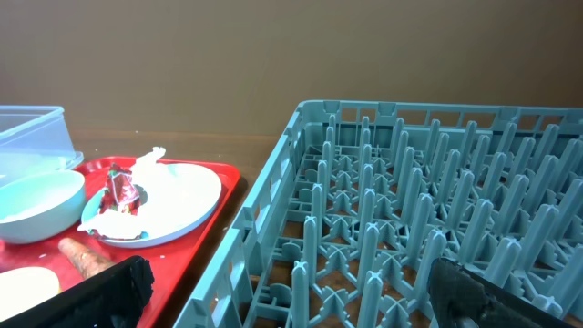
In this image, how far are the gripper's fingertips from the red serving tray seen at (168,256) in cm? Use a full sentence.
Answer:
The Euclidean distance from the gripper fingertips to the red serving tray is 29.6 centimeters.
For alignment with the carrot, what lateral step should the arm take in cm? Use a full sentence.
Answer:
The side offset from the fingertips to the carrot works out to 20.5 centimeters left.
Say the depth of the carrot. (Unit: cm) Use a full sentence.
Answer:
By my estimate, the carrot is 30.0 centimeters from the camera.
